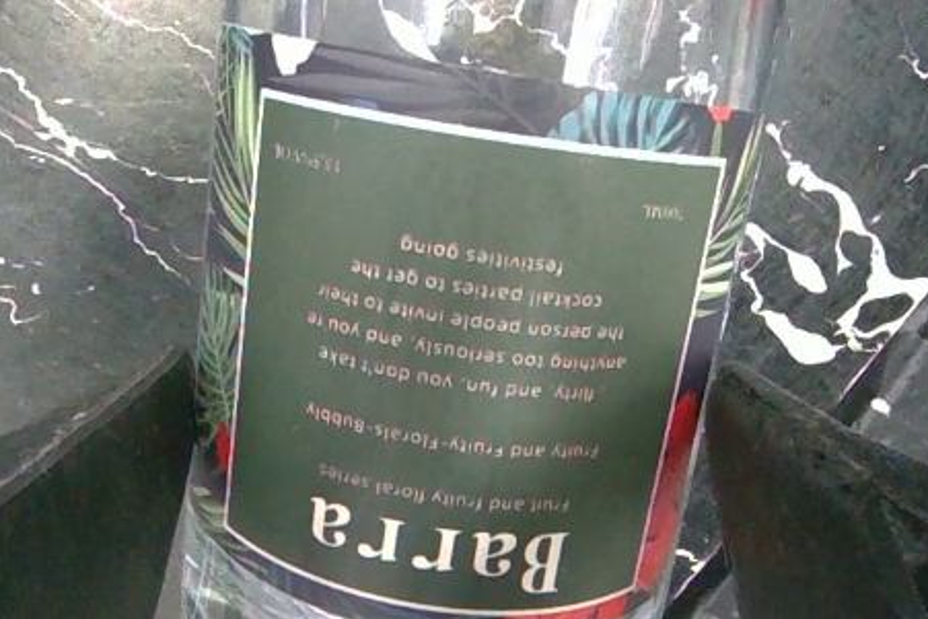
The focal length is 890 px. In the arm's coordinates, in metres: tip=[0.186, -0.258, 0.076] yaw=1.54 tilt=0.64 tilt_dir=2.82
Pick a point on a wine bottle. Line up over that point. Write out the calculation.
Wine bottle: pixel (468, 278)
Going straight down, the gripper lands at: (445, 371)
Error right in the image ≈ -0.004 m
Error up in the image ≈ 0.025 m
Image right, in the arm's axes = (cos(yaw), sin(yaw)) = (cos(1.54), sin(1.54)) = (0.031, 1.000)
Image up, in the arm's axes = (-sin(yaw), cos(yaw)) = (-1.000, 0.031)
Move = error right * image right + error up * image up = -0.004 * (0.031, 1.000) + 0.025 * (-1.000, 0.031) = (-0.025, -0.003) m
Target = tip + move = (0.186, -0.258) + (-0.025, -0.003) = (0.161, -0.261) m
Distance to move = sqrt((-0.025)^2 + (-0.003)^2) = 0.025 m
Already lined up (within 0.02 m)? 0.025 >= 0.02, so no
